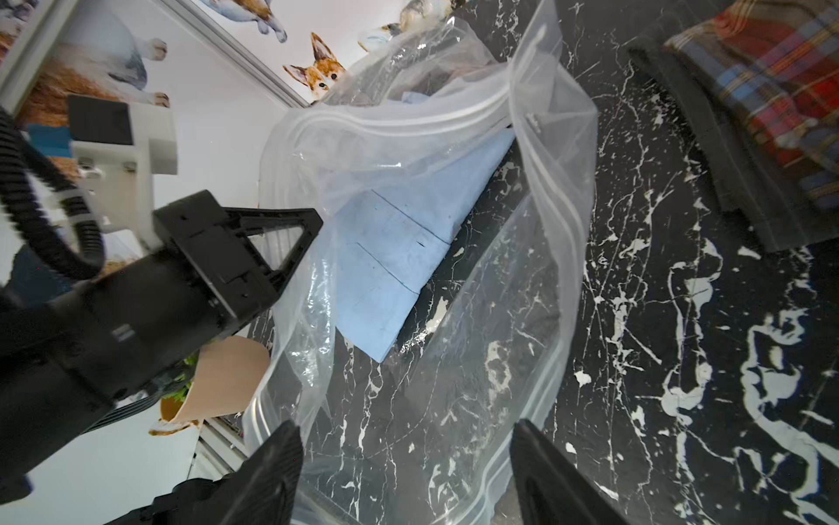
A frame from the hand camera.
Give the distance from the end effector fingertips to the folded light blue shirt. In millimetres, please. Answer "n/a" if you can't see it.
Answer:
247 millimetres.
